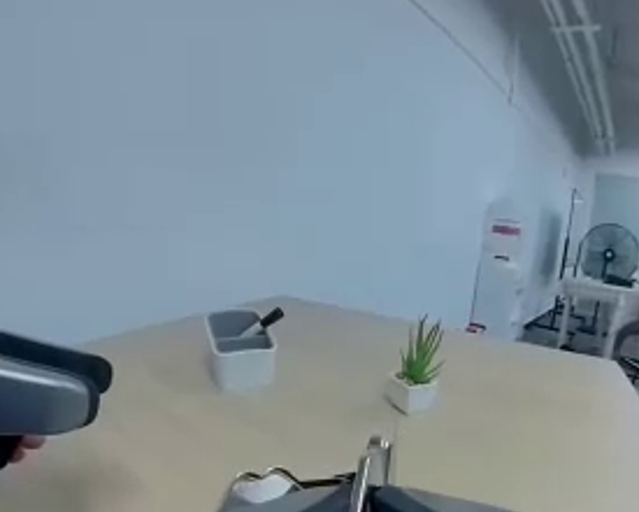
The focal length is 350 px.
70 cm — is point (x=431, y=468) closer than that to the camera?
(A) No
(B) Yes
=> (B) Yes
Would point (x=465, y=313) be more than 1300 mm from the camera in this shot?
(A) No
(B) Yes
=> (B) Yes
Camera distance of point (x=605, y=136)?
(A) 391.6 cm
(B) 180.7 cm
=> (A) 391.6 cm
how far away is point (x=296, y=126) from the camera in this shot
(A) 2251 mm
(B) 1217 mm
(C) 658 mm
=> (B) 1217 mm
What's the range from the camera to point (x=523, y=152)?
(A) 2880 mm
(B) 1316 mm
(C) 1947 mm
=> (A) 2880 mm
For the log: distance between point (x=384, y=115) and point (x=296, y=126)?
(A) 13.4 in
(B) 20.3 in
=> (B) 20.3 in
